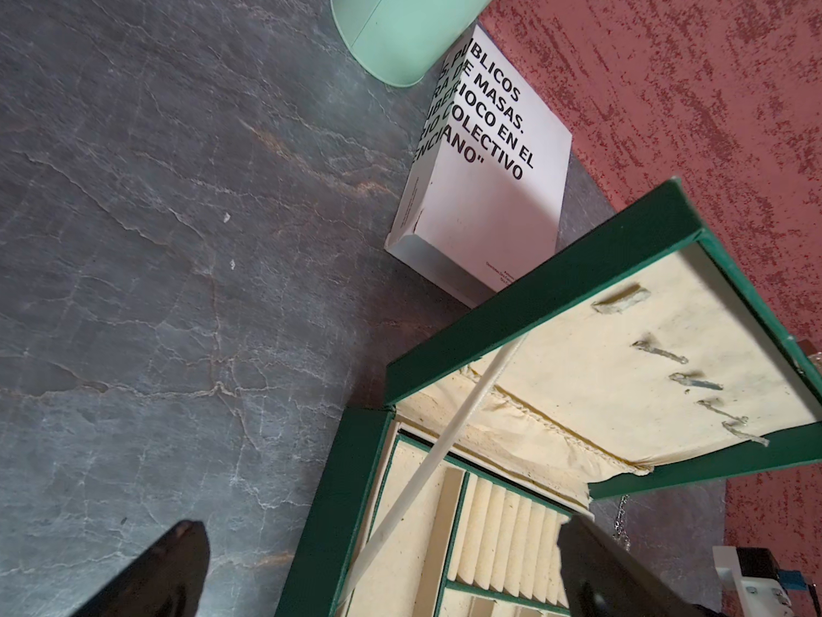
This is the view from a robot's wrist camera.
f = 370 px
**Question:** How should I move, left or right, to get my gripper in line with the dark green jewelry box at [657, 226]?
Options: left | right
**Answer:** right

**Question:** Advance the TCP 2.9 centimetres along its approach direction: would it remain short of the dark green jewelry box at [657, 226]?
Options: No | Yes
**Answer:** Yes

**Question:** depth from camera for the pale green pencil cup at [398, 35]
Options: 54.2 centimetres | 28.5 centimetres
**Answer:** 28.5 centimetres

**Question:** Using the camera on the wrist, should the hand be nudged up or down to point right at the dark green jewelry box at [657, 226]?
Options: up | down
**Answer:** up

